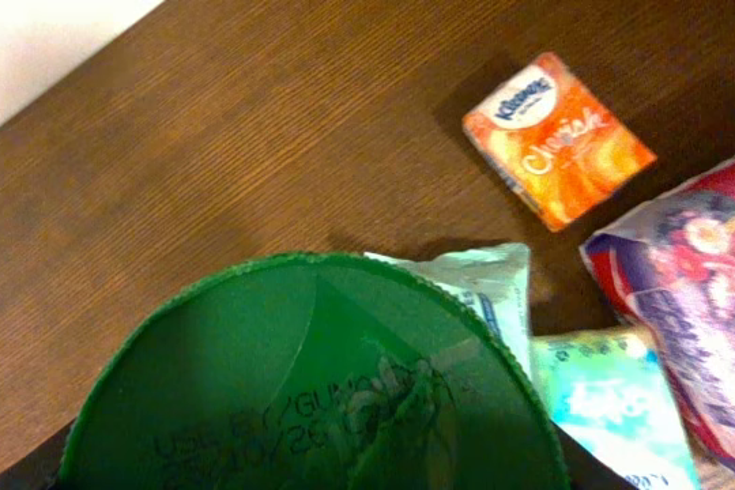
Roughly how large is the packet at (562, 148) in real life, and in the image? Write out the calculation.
True span ~ 7.4 cm
Edge pixels: (507, 82), (605, 199)
Apparent span = sqrt((605 - 507)**2 + (199 - 82)**2) = 153 px
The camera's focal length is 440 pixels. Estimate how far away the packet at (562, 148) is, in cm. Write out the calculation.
Distance from the camera = focal length * true span / apparent span = 440 * 7.4 / 153 = 21.3 cm
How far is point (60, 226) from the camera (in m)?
0.280
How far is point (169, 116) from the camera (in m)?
0.280
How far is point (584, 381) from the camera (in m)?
0.194
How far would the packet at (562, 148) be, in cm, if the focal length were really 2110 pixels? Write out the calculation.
Distance from the camera = focal length * true span / apparent span = 2110 * 7.4 / 153 = 102.1 cm
